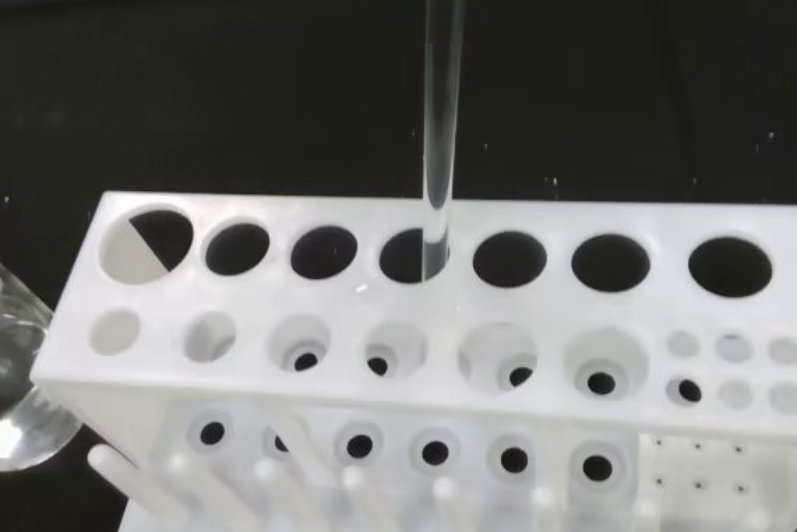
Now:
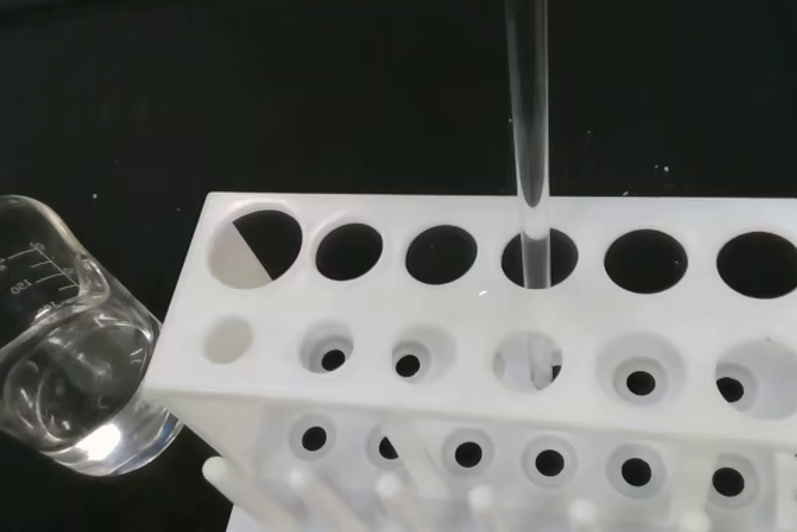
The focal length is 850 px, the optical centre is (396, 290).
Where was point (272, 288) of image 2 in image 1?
[161, 283]
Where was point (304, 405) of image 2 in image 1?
[188, 393]
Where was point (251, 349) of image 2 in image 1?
[139, 341]
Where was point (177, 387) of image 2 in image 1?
[64, 376]
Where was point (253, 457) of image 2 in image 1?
[149, 450]
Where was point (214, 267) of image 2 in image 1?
[105, 263]
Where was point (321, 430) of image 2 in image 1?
[220, 426]
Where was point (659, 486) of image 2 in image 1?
[531, 471]
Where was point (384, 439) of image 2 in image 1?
[280, 433]
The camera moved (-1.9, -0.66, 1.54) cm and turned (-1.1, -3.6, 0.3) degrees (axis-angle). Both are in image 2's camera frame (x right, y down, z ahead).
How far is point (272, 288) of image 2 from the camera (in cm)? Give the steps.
Match in image 1: (161, 283)
Lens distortion: small
With the camera's turn undone = (161, 283) rotated by (1.1, 3.6, -0.3) degrees = (217, 268)
Disparity in x = 217 − 272 = -55 px
Pixels from centre = 217 − 396 = -179 px
Depth = (focal length × move right − pixels from centre × move ahead) ÷ disparity = (850 × (-1.9) − (-179) × 1.54) ÷ (-55) = (-1615 − (-275.66)) ÷ (-55) = -1339.34 ÷ (-55) = 24.4 cm
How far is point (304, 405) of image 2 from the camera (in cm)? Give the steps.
Match in image 1: (188, 393)
Lens distortion: small
With the camera's turn undone = (188, 393) rotated by (1.1, 3.6, -0.3) degrees = (245, 376)
Disparity in x = 245 − 304 = -59 px
Pixels from centre = 245 − 396 = -151 px
Depth = (focal length × move right − pixels from centre × move ahead) ÷ disparity = (850 × (-1.9) − (-151) × 1.54) ÷ (-59) = (-1615 − (-232.54)) ÷ (-59) = -1382.46 ÷ (-59) = 23.4 cm
